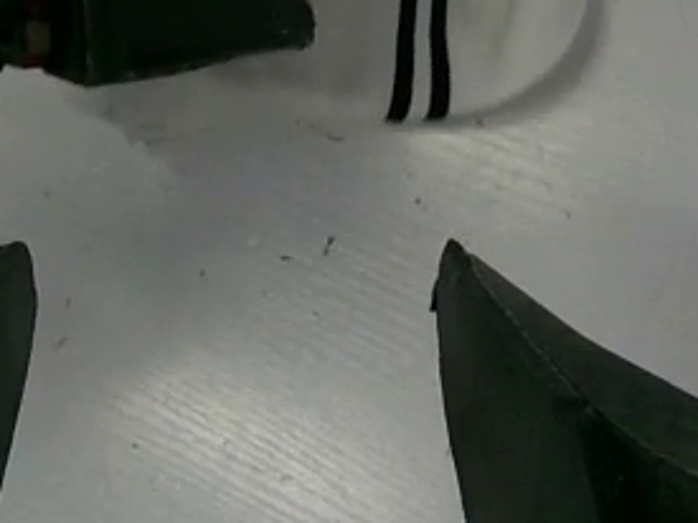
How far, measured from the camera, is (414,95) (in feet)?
1.075

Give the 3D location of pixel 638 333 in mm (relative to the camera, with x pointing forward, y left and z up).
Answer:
(299, -83, -20)

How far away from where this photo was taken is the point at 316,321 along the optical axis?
332 millimetres

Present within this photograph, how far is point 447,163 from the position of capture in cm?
32.2

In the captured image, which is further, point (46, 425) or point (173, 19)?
point (46, 425)

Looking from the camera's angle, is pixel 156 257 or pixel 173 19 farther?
pixel 156 257

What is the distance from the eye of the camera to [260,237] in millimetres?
341

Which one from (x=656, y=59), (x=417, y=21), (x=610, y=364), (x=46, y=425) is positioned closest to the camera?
(x=610, y=364)

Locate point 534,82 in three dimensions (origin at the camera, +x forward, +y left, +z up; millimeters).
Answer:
(315, -58, 56)

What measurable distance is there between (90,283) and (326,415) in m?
0.102

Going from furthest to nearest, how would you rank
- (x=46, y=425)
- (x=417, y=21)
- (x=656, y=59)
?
(x=46, y=425) → (x=417, y=21) → (x=656, y=59)

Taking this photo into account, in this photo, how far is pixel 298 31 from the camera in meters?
0.292

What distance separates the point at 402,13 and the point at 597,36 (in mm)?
64

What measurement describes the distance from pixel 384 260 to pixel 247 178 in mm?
57

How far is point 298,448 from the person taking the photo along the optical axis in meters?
0.330

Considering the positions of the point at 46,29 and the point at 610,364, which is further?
the point at 46,29

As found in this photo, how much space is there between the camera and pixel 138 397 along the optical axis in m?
0.351

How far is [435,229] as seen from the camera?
1.055ft

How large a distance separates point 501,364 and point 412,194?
0.712 feet

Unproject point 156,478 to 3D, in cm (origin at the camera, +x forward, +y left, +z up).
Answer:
(34.5, 6.6, -7.3)

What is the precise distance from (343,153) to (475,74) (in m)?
0.050

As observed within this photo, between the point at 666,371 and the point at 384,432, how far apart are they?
8.6 cm

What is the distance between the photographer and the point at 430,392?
1.040ft
